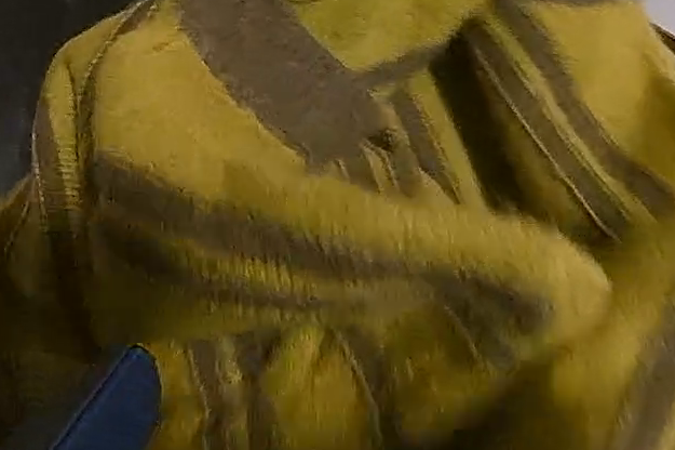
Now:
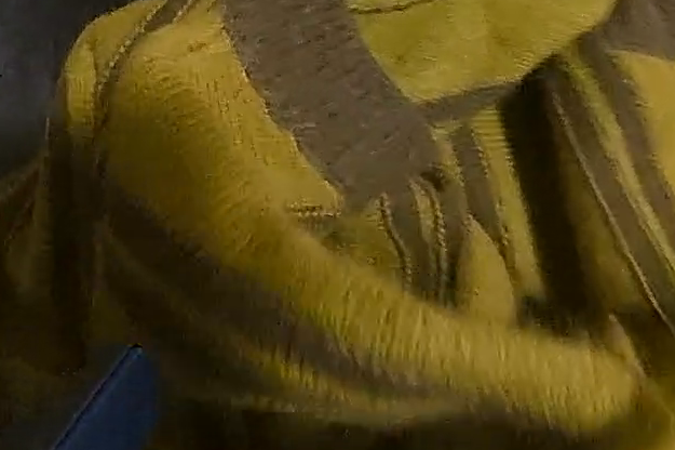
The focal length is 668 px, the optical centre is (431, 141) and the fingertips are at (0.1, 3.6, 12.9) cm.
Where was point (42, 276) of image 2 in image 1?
[45, 281]
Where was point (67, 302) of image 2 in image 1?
[72, 304]
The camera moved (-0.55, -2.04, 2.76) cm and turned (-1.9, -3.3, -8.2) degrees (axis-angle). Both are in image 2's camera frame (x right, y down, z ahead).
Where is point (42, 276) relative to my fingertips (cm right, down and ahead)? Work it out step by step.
Same point in image 1: (45, 281)
Lens distortion: too large to triangulate
Estimated depth: about 13.6 cm
Right of the camera: about -9.2 cm
Down from the camera: about 3.2 cm
Offset = (right, down, depth) - fingertips = (-9.2, 3.2, 13.6) - (0.1, 3.6, 12.9) = (-9.3, -0.4, 0.7) cm
Between the fingers? no
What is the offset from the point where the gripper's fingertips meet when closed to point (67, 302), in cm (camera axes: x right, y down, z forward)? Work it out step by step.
Same point in image 1: (72, 304)
Lens distortion: too large to triangulate
Estimated depth: about 13.4 cm
Right of the camera: about -8.4 cm
Down from the camera: about 3.7 cm
Offset = (right, down, depth) - fingertips = (-8.4, 3.7, 13.4) - (0.1, 3.6, 12.9) = (-8.5, 0.1, 0.5) cm
Between the fingers? no
